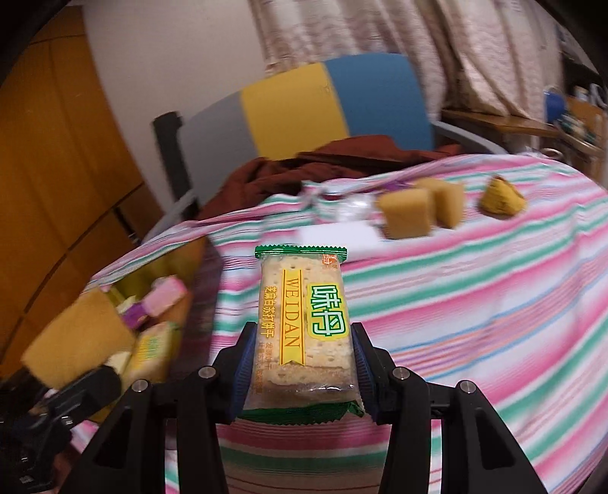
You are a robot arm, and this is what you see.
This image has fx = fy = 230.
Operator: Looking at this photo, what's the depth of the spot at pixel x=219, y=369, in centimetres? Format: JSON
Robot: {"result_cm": 7.9}
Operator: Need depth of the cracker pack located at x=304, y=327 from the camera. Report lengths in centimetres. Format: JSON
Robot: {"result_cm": 10.6}
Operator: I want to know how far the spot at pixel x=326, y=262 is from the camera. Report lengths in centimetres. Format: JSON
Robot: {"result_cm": 14.0}
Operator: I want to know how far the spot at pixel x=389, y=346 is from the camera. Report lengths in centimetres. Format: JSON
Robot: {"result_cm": 17.0}
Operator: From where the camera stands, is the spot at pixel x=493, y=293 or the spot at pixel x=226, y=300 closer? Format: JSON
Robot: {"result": "spot at pixel x=493, y=293"}
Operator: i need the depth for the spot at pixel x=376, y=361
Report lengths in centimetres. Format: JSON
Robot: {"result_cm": 8.4}
